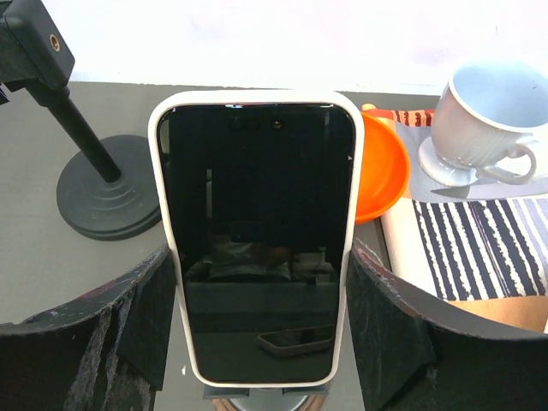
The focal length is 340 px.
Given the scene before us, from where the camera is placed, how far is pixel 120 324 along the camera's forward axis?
8.4cm

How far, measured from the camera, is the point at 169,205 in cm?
12.8

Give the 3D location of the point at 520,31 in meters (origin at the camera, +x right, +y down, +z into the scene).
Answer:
(0.260, -0.187, 0.351)

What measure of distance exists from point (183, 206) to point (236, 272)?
1.48 inches

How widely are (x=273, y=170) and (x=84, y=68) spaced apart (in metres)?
0.399

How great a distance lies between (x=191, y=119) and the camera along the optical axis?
113mm

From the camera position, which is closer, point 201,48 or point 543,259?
point 543,259

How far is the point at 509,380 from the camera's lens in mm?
52

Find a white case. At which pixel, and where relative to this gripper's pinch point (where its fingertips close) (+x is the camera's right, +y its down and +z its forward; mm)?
[258, 232], offset (-3, -10, -13)

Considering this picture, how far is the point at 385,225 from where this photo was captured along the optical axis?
0.964 ft

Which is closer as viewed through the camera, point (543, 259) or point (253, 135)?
point (253, 135)

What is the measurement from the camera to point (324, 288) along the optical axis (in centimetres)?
15.1

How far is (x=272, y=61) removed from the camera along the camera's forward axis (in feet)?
1.300

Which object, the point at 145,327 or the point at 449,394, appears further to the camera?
the point at 145,327

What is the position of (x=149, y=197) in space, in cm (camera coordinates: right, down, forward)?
(-11.2, -1.0, 30.2)

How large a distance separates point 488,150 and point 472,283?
0.110 meters

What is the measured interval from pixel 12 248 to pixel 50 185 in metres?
0.068

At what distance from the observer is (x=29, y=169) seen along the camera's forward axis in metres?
0.336
